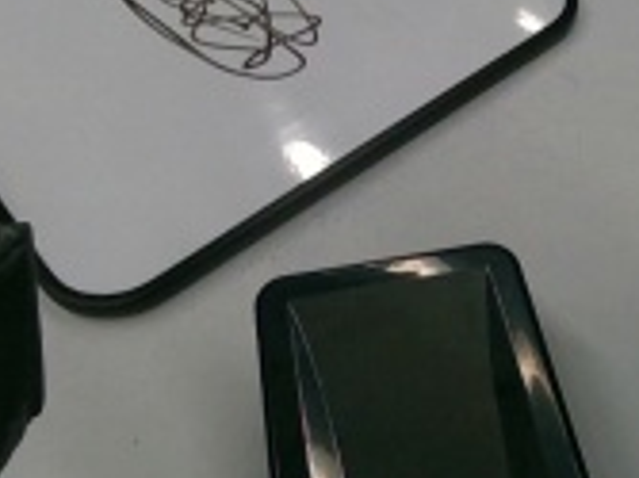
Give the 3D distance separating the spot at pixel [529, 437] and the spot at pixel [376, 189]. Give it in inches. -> 3.1
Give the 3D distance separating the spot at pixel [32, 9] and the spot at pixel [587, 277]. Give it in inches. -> 6.8
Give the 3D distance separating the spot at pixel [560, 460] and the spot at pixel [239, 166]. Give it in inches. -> 4.1
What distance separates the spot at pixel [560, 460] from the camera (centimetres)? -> 13.1
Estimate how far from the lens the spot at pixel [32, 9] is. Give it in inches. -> 9.5
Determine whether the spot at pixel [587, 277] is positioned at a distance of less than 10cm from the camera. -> Nope
